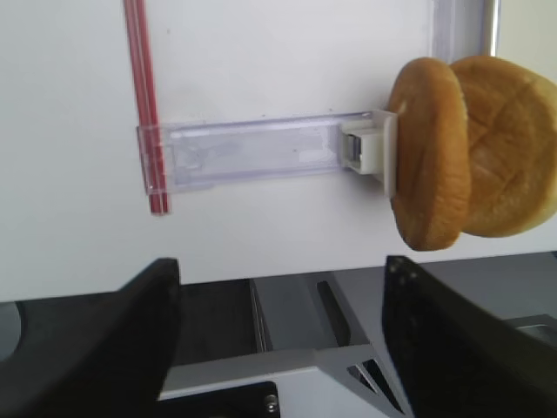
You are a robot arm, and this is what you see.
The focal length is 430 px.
Question: What lateral offset do the fingertips have to make up to be aligned with the red strip @ [151, 143] (cm)? Reply in plain English.
Answer: About 7.2 cm to the left, I think.

Question: In the wrist-mounted camera's picture, how far above or below the tool's aim does the red strip @ [151, 143] appear (cm)? Reply in plain English.
Answer: Roughly 0.6 cm up.

Question: What's the approach-axis offset to the red strip @ [151, 143] from the fingertips (cm)? Reply in plain English.
Answer: Approximately 13.4 cm.

